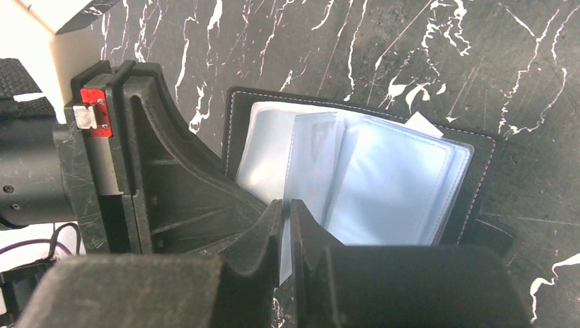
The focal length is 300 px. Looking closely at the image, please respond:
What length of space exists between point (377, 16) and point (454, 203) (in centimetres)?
11.3

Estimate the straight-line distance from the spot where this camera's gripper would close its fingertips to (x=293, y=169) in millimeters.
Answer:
39

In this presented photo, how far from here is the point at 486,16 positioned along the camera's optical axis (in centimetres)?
13.9

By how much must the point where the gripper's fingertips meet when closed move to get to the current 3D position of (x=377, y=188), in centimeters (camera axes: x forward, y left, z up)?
(2.4, -5.2, 0.7)

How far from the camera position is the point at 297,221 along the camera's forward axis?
0.112 metres

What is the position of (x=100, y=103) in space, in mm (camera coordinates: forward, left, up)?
(114, 74, 25)

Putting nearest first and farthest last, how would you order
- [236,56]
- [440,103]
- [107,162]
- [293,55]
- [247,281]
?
[247,281] < [107,162] < [440,103] < [293,55] < [236,56]

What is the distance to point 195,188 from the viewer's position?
0.509 ft

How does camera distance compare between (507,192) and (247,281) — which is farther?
(507,192)

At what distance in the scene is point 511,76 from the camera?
136 mm

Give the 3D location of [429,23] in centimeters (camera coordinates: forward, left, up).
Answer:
(15.4, -7.3, 7.5)

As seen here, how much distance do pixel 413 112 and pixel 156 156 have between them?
0.137 meters

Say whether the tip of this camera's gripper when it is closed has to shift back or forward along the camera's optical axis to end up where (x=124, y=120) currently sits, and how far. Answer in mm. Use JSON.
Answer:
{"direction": "back", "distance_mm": 26}

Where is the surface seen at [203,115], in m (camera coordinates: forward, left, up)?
(0.284, 0.084, 0.050)

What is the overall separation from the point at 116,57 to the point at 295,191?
34.4 cm

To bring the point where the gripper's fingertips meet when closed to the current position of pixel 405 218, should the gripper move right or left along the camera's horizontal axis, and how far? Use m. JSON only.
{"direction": "right", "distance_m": 0.066}

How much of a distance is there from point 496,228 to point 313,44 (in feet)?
0.501

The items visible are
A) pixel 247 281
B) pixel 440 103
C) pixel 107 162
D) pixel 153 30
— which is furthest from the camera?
pixel 153 30

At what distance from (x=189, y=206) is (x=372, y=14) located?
0.151m

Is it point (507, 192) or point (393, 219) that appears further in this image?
point (393, 219)

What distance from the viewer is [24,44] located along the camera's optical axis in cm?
10.0

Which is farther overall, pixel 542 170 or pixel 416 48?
pixel 416 48

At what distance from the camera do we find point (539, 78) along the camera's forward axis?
130 millimetres

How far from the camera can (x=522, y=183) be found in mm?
138

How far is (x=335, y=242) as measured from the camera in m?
0.092

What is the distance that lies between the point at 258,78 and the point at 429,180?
148 mm

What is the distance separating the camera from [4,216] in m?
0.131
